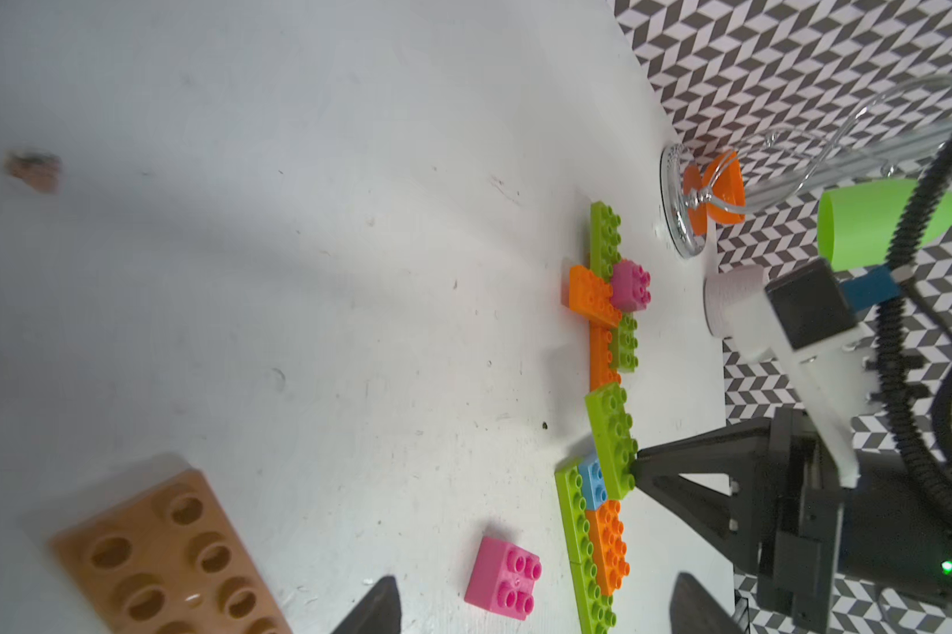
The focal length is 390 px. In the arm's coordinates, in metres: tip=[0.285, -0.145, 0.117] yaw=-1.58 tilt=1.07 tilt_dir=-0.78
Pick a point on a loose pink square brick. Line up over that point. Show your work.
Loose pink square brick: at (503, 579)
Going straight down, the gripper lands at: (322, 530)
Error right in the picture ≈ 0.093 m
Error up in the picture ≈ -0.034 m
Picture right, in the arm's axes = (cos(yaw), sin(yaw)) = (cos(-1.58), sin(-1.58)) = (-0.009, -1.000)
Picture up, in the arm's axes = (-sin(yaw), cos(yaw)) = (1.000, -0.009)
Move = error right × picture right + error up × picture up = 0.093 × (-0.009, -1.000) + (-0.034) × (1.000, -0.009) = (-0.035, -0.093) m
Goal = tip + move = (0.285, -0.145) + (-0.035, -0.093) = (0.250, -0.238) m
Length of the move = √((-0.035)² + (-0.093)²) = 0.099 m
Lined up before moving (within 0.02 m)? 0.099 ≥ 0.02, so no
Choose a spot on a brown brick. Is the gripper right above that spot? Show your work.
Brown brick: at (170, 579)
Going straight down, the gripper lands at: (322, 530)
Error right in the picture ≈ -0.047 m
Error up in the picture ≈ -0.004 m
Picture right, in the arm's axes = (cos(yaw), sin(yaw)) = (cos(-1.58), sin(-1.58)) = (-0.009, -1.000)
Picture up, in the arm's axes = (-sin(yaw), cos(yaw)) = (1.000, -0.009)
Move = error right × picture right + error up × picture up = -0.047 × (-0.009, -1.000) + (-0.004) × (1.000, -0.009) = (-0.004, 0.047) m
Goal = tip + move = (0.285, -0.145) + (-0.004, 0.047) = (0.281, -0.098) m
Length of the move = √((-0.004)² + 0.047²) = 0.047 m
Lined up (within 0.02 m)? 0.047 ≥ 0.02, so no
